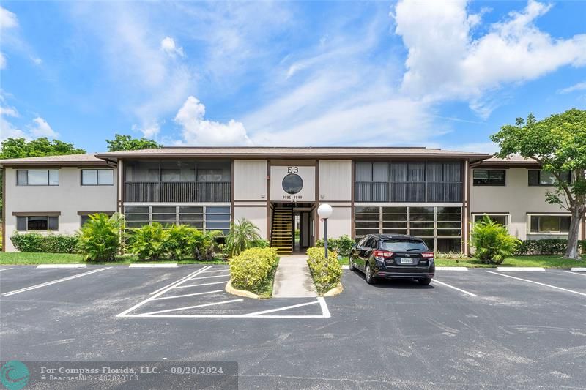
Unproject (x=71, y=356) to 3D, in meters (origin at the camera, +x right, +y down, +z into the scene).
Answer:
(-3.57, 2.61, 4.80)

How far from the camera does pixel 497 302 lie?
8055 mm

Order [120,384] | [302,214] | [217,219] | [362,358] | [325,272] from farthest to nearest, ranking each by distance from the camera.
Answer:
[302,214] > [217,219] > [325,272] > [362,358] > [120,384]

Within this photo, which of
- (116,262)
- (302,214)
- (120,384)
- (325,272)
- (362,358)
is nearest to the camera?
(120,384)

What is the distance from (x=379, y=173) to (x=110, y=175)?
16.8 meters

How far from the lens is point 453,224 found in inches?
693

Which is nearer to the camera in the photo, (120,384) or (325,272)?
(120,384)

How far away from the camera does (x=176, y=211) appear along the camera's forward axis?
17.8 meters

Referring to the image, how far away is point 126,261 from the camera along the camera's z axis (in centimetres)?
1489

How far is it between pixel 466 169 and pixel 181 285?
16520 millimetres

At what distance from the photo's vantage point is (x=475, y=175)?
741 inches

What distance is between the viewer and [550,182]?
1877 centimetres

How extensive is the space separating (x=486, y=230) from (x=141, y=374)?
15.9 m

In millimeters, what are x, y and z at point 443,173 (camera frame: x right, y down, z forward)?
(9024, -1274, 17828)

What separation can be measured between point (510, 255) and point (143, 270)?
18216mm

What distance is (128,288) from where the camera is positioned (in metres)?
9.51

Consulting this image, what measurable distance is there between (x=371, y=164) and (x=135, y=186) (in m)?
14.2

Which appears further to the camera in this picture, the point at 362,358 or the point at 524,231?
the point at 524,231

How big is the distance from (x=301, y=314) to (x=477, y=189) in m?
16.7

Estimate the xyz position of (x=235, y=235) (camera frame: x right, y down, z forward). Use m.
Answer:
(-3.02, 2.12, 15.62)

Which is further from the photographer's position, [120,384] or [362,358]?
[362,358]

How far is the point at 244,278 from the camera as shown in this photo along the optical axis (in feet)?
28.3

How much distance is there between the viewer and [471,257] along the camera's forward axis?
1694cm
